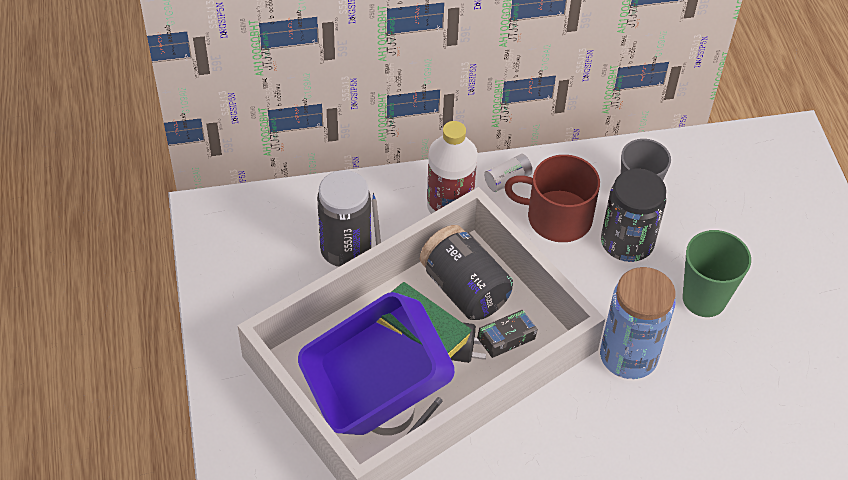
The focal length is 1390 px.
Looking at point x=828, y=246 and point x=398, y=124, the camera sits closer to point x=828, y=246.
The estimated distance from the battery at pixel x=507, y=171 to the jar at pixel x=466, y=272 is 0.22 meters.
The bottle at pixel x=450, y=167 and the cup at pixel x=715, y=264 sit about 0.37 meters from each other.
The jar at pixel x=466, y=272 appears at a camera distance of 1.78 meters.
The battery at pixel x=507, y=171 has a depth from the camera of 1.94 meters.
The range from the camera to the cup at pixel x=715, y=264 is 1.84 meters.
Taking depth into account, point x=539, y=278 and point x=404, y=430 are 0.27 meters apart.
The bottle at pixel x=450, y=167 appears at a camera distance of 1.84 meters.
